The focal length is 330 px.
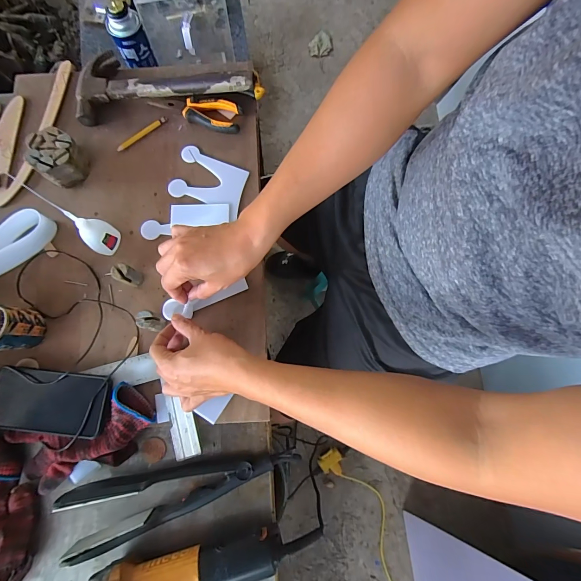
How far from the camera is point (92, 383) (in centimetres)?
44.4

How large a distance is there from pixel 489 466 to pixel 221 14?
79.3 cm

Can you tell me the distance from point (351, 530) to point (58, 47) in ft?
6.966

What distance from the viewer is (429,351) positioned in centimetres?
44.3

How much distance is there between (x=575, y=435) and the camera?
20.6 centimetres

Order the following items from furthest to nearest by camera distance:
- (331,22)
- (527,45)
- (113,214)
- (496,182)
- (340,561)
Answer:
(331,22) → (340,561) → (113,214) → (496,182) → (527,45)

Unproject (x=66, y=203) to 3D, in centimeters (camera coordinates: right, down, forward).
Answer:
(-36.1, -14.0, 52.1)

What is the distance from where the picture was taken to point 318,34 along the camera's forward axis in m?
1.508

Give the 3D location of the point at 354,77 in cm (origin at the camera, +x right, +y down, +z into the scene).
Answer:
(6.1, -20.4, 31.9)

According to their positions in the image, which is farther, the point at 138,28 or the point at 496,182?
the point at 138,28

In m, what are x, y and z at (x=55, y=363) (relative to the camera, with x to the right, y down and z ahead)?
(-0.338, 0.105, 0.464)

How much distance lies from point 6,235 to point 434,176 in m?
0.571

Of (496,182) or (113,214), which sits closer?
(496,182)

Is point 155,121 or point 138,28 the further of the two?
point 138,28

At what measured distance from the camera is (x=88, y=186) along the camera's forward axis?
20.71 inches

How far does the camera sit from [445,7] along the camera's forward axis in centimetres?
26.6

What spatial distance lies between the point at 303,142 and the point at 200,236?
0.156m

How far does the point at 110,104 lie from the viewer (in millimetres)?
545

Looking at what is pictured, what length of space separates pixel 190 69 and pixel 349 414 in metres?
0.602

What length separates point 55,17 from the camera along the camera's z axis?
1331 millimetres

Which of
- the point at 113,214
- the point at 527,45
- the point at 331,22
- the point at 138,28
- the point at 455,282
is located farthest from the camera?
the point at 331,22

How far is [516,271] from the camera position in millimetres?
278

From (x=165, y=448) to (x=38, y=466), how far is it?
17.5cm
